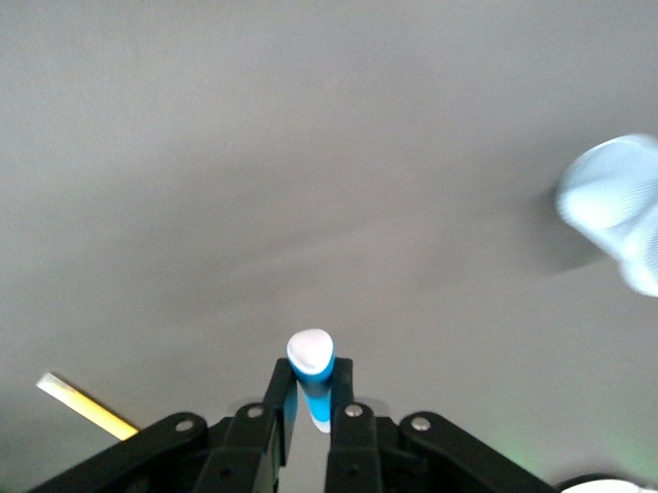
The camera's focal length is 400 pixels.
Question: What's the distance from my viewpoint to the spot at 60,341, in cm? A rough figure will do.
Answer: 40

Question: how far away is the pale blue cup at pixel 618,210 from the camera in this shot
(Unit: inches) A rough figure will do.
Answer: 13

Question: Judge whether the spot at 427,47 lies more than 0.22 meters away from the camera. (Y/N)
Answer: Y

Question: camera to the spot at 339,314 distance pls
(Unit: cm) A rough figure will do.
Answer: 39

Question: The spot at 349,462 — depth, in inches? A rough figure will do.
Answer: 4

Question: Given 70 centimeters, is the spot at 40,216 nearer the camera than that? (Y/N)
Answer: Y

